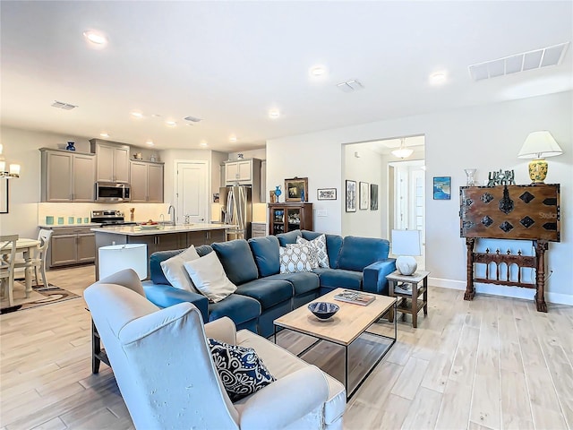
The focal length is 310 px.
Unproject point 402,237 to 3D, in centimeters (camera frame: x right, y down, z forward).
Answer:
(129, 25, 344)

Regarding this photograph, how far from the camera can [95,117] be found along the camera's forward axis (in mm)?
5211

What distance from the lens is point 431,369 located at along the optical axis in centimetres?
244

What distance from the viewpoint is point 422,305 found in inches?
137

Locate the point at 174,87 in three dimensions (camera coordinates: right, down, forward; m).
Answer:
(-1.40, -1.59, 3.85)

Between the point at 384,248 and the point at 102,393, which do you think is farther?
the point at 384,248

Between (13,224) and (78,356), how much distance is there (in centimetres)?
498

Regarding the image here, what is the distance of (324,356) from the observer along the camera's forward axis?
2662mm

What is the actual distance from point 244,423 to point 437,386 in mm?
1735

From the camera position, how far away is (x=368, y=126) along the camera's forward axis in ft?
18.3

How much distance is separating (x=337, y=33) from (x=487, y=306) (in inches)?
147

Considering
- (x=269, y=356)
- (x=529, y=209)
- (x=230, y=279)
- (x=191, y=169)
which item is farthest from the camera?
(x=191, y=169)

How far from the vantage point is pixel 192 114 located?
504cm

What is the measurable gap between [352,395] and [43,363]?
2.51m

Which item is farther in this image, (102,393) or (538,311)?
(538,311)

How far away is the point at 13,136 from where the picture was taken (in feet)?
19.7

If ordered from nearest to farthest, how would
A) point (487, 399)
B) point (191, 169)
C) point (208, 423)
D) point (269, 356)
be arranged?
point (208, 423) → point (269, 356) → point (487, 399) → point (191, 169)

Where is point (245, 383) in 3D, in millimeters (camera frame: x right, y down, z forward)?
(-169, 701, 1282)

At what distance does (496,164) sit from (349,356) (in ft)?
12.0

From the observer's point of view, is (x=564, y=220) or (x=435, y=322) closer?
(x=435, y=322)

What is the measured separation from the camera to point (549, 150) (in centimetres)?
377

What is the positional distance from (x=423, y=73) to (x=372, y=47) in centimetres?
93

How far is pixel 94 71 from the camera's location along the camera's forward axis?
3340 millimetres
